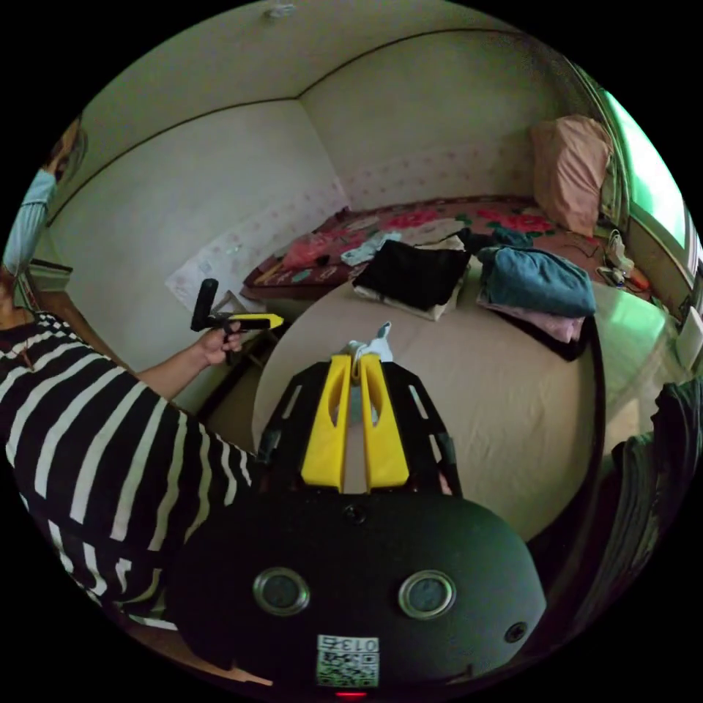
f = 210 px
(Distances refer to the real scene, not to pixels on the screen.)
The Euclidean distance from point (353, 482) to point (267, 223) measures 91.1 inches.
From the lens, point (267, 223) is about 68.8 inches away.
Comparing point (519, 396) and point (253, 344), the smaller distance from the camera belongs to point (519, 396).
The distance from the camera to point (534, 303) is 13.7 inches.
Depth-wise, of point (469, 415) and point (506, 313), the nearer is point (469, 415).
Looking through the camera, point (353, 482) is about 13.9 inches away.
